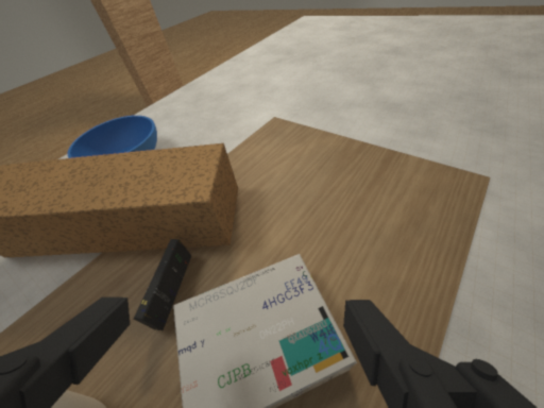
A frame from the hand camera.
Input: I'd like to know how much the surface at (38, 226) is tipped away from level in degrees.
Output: 90 deg
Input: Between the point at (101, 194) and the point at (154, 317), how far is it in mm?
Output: 101 mm
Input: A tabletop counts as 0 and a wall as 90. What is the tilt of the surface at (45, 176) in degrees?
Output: 0 deg
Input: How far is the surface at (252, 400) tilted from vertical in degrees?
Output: 90 deg
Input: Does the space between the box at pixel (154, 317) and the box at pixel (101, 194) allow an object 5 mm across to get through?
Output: yes
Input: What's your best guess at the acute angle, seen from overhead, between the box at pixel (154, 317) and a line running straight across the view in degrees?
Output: 83 deg
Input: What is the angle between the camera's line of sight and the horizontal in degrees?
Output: 48 deg
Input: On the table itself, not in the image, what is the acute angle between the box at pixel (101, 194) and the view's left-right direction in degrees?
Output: 0 deg
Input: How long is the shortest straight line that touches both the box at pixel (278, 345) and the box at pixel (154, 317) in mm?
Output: 17 mm
